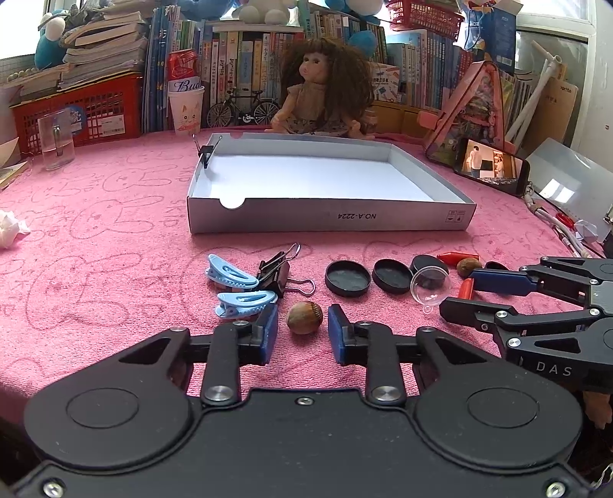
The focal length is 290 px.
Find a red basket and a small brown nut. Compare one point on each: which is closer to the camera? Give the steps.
Red basket: pixel (407, 14), depth ~ 53.8 cm
Small brown nut: pixel (305, 317), depth ~ 15.9 cm
Depths: 15.9 < 53.8
Answer: small brown nut
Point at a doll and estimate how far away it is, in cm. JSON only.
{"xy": [324, 75], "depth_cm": 48.7}
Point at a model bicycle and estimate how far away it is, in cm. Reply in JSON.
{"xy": [263, 109], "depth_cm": 59.1}
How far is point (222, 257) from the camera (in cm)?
21.5
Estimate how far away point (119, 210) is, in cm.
25.5
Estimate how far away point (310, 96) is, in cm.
52.2
